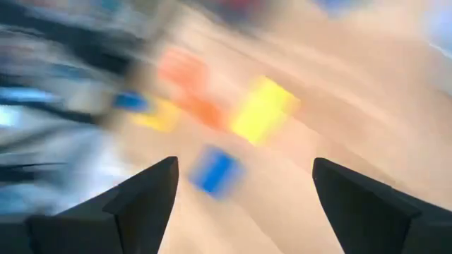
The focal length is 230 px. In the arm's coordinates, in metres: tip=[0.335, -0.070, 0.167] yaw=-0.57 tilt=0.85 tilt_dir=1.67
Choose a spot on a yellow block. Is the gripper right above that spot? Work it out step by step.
Yellow block: pixel (270, 102)
Going straight down, the gripper lands at: (330, 178)
Error right in the image: about -0.067 m
Error up in the image: about 0.107 m
Image right, in the arm's axes = (cos(yaw), sin(yaw)) = (cos(-0.57), sin(-0.57)) = (0.842, -0.540)
Image up, in the arm's axes = (-sin(yaw), cos(yaw)) = (0.540, 0.842)
Move = error right * image right + error up * image up = -0.067 * (0.842, -0.540) + 0.107 * (0.540, 0.842) = (0.001, 0.126) m
Goal = tip + move = (0.335, -0.070) + (0.001, 0.126) = (0.336, 0.056) m
Distance to move = sqrt(0.001^2 + 0.126^2) = 0.126 m
Lined up (within 0.02 m)? 0.126 >= 0.02, so no
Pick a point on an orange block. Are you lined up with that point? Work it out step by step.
Orange block: pixel (182, 68)
Going straight down, the gripper lands at: (330, 178)
Error right in the image: about -0.249 m
Error up in the image: about 0.220 m
Image right, in the arm's axes = (cos(yaw), sin(yaw)) = (cos(-0.57), sin(-0.57)) = (0.842, -0.540)
Image up, in the arm's axes = (-sin(yaw), cos(yaw)) = (0.540, 0.842)
Move = error right * image right + error up * image up = -0.249 * (0.842, -0.540) + 0.220 * (0.540, 0.842) = (-0.091, 0.320) m
Goal = tip + move = (0.335, -0.070) + (-0.091, 0.320) = (0.244, 0.250) m
Distance to move = sqrt((-0.091)^2 + 0.320^2) = 0.333 m
Lined up (within 0.02 m)? 0.333 >= 0.02, so no
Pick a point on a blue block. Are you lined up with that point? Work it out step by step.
Blue block: pixel (219, 171)
Going straight down, the gripper lands at: (330, 178)
Error right in the image: about -0.155 m
Error up in the image: about 0.014 m
Image right, in the arm's axes = (cos(yaw), sin(yaw)) = (cos(-0.57), sin(-0.57)) = (0.842, -0.540)
Image up, in the arm's axes = (-sin(yaw), cos(yaw)) = (0.540, 0.842)
Move = error right * image right + error up * image up = -0.155 * (0.842, -0.540) + 0.014 * (0.540, 0.842) = (-0.123, 0.095) m
Goal = tip + move = (0.335, -0.070) + (-0.123, 0.095) = (0.212, 0.025) m
Distance to move = sqrt((-0.123)^2 + 0.095^2) = 0.155 m
Lined up (within 0.02 m)? 0.155 >= 0.02, so no
